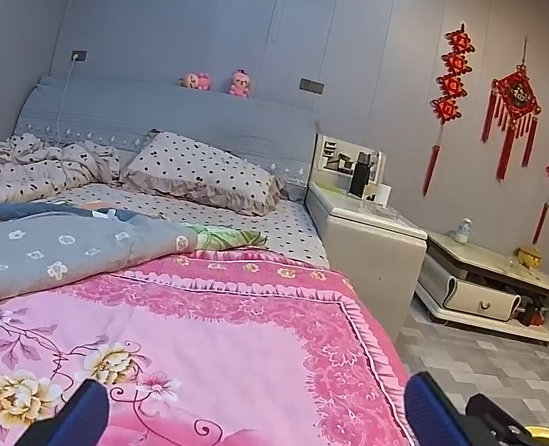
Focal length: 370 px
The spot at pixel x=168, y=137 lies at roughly 1.95 m from the camera.
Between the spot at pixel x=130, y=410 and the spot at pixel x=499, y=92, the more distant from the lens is the spot at pixel x=499, y=92.
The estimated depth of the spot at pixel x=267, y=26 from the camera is 2.31 m.
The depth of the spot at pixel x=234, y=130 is 2.17 m.
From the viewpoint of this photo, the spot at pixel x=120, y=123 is 2.09 m away.
